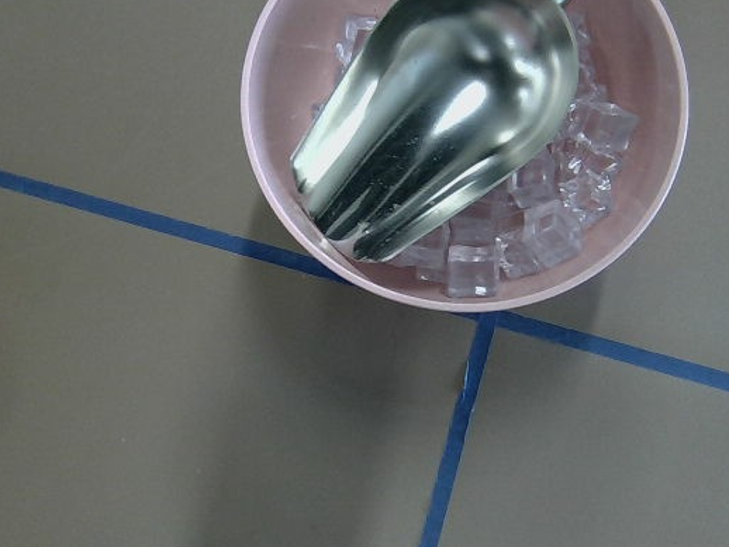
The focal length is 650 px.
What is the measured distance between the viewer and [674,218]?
372 millimetres

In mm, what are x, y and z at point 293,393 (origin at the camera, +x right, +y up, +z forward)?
(-40, -68, 367)

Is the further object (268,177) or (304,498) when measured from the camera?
(304,498)

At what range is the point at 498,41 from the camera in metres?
0.30

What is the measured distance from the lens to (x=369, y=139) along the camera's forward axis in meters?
0.31

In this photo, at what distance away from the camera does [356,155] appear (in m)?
0.31

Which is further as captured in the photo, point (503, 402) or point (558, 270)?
point (503, 402)

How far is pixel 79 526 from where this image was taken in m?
0.36

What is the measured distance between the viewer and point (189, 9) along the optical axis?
0.41 meters

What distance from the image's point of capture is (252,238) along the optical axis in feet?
1.26

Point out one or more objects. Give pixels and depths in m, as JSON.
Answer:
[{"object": "pink bowl", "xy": [287, 89], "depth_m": 0.333}]

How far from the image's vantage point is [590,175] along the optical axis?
330 millimetres

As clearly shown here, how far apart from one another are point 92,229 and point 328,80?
16.7 centimetres

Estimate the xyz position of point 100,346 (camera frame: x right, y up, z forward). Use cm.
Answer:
(-15.2, -4.2, 37.8)

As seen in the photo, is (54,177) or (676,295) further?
(54,177)

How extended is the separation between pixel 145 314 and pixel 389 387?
0.15 metres

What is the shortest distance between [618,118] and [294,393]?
0.23 meters

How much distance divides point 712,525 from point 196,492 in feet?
0.92
